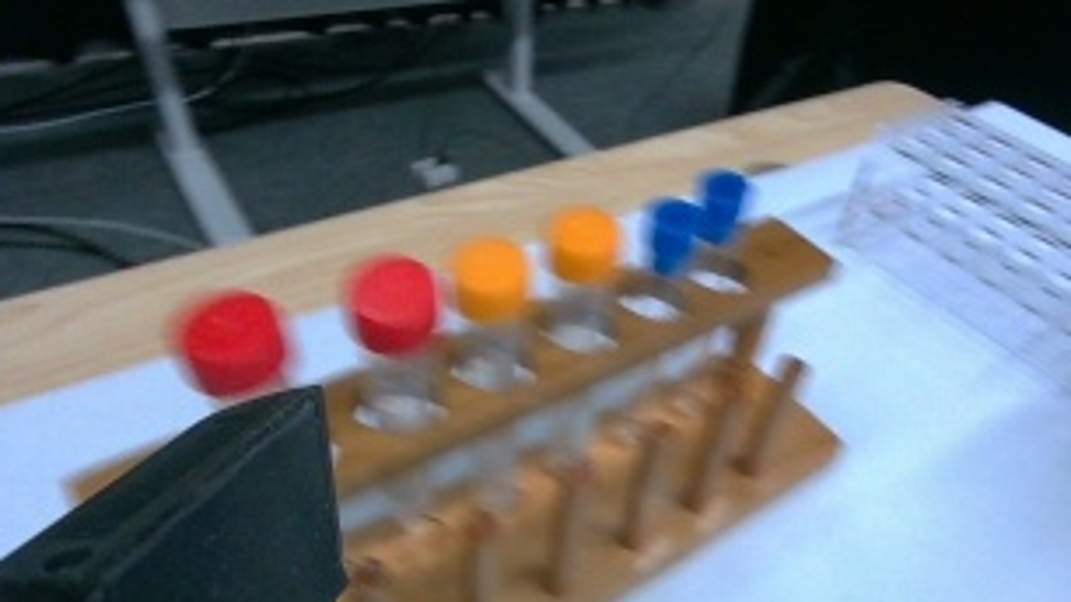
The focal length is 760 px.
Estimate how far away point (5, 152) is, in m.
1.45
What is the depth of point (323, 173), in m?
1.54
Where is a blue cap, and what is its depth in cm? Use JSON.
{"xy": [677, 215], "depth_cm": 22.1}
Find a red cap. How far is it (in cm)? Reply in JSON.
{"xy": [393, 285], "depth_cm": 16.8}
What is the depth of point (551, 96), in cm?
191.8
